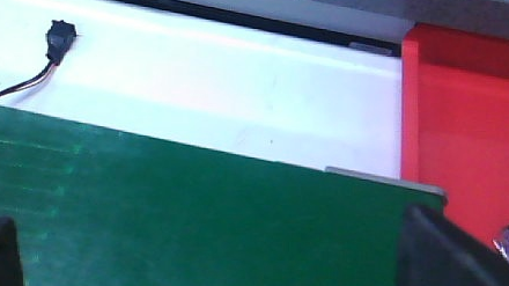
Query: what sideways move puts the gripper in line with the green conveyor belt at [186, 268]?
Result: left: 1.5 cm
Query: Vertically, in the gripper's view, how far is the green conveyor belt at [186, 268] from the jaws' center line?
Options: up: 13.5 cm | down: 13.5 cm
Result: down: 13.5 cm
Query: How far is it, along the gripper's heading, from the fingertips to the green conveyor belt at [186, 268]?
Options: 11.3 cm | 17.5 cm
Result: 17.5 cm
